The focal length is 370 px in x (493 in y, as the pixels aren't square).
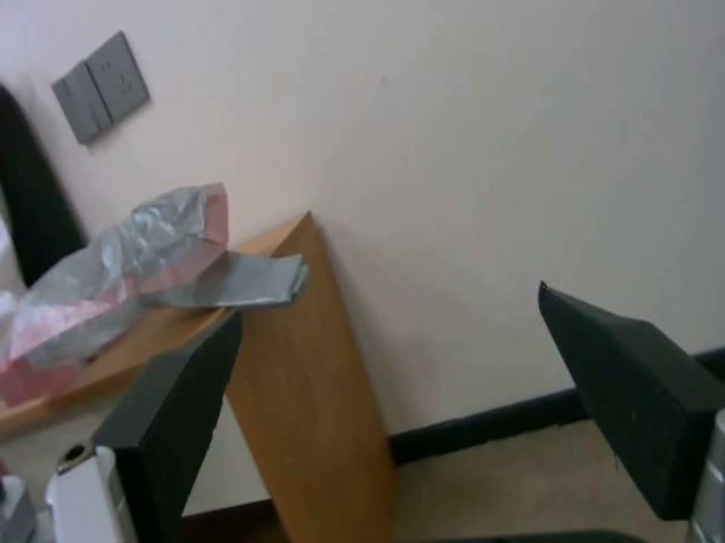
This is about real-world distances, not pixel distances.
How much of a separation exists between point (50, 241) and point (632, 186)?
3.311ft

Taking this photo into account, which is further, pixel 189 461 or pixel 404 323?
pixel 404 323

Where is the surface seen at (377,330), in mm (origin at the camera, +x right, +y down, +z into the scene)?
(25, 84, 695)

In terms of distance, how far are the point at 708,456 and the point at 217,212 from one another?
16.88 inches

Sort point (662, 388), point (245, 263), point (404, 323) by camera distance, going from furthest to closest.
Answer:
point (404, 323), point (245, 263), point (662, 388)

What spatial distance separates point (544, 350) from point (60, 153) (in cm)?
94.9

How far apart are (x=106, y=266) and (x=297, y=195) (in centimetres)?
32.5

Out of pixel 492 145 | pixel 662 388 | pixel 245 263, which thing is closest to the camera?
pixel 662 388

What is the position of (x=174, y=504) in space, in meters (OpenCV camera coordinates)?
(-0.045, 0.041, 0.085)

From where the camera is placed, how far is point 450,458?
2.372 feet

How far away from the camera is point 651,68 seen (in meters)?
0.49

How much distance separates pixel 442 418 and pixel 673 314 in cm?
41.2

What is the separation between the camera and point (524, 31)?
1.665 ft

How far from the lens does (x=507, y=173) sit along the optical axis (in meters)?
0.57

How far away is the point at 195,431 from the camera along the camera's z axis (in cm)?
9.6

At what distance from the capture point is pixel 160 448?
0.08 metres

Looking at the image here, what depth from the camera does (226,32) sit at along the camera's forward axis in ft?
1.90

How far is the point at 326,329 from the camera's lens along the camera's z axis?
1.905ft

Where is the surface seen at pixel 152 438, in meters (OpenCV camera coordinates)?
(-0.045, 0.027, 0.077)

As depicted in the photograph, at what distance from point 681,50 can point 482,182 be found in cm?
27.7

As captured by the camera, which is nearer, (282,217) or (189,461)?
(189,461)

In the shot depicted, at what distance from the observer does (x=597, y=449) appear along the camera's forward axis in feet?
2.02

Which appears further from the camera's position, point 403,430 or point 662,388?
point 403,430
